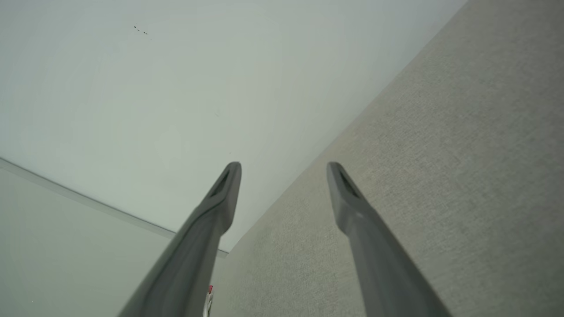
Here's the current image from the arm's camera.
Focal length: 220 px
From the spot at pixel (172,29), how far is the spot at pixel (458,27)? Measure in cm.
57.3 centimetres

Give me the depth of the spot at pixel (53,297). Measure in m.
0.641 metres

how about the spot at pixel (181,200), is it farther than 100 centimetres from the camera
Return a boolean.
false

